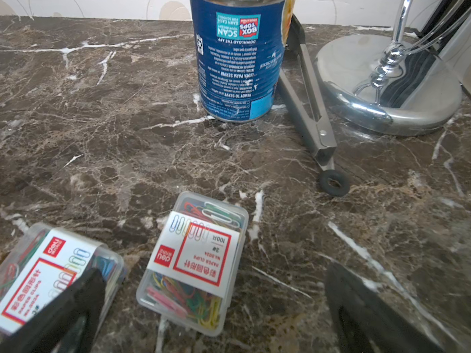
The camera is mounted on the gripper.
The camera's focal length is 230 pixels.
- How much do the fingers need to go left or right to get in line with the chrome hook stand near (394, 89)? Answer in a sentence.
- Lining my fingers up with the chrome hook stand near (394, 89) takes a sideways move of 0.181 m right.
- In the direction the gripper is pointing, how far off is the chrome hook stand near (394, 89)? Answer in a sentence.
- Along the tool axis, the chrome hook stand near (394, 89) sits beyond the tool tip by 0.169 m.
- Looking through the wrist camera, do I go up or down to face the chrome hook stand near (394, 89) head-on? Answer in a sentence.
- Judging by the wrist camera, the tool tip reaches alignment with the chrome hook stand near (394, 89) by moving up.
